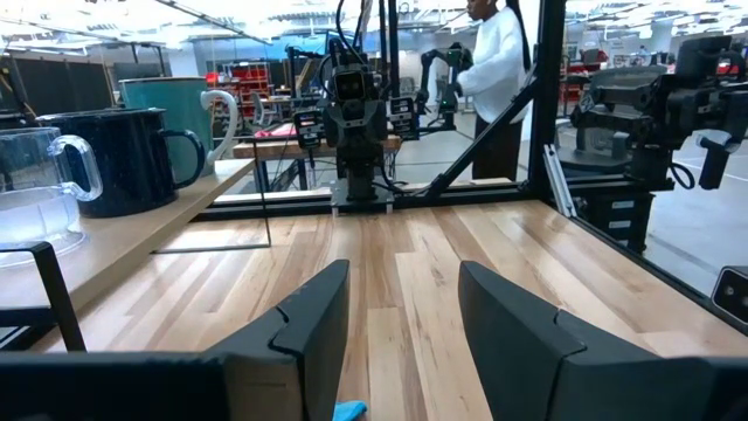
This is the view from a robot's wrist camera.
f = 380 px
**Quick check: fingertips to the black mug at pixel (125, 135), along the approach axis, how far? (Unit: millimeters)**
242 mm

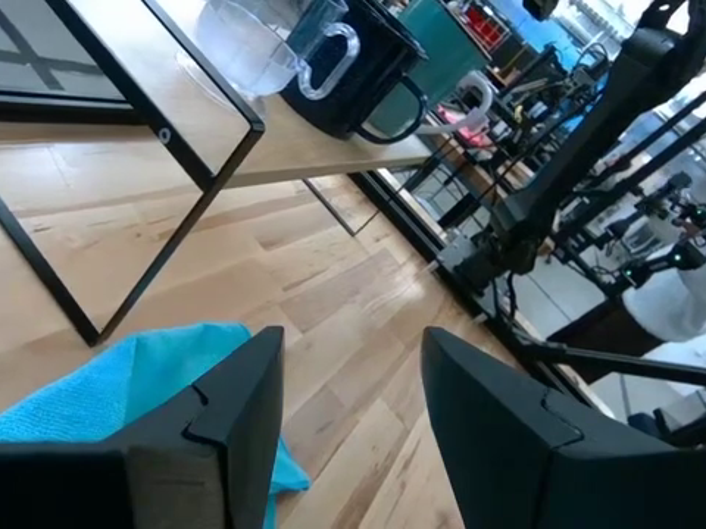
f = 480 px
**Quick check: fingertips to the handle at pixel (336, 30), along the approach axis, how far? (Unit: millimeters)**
208 mm

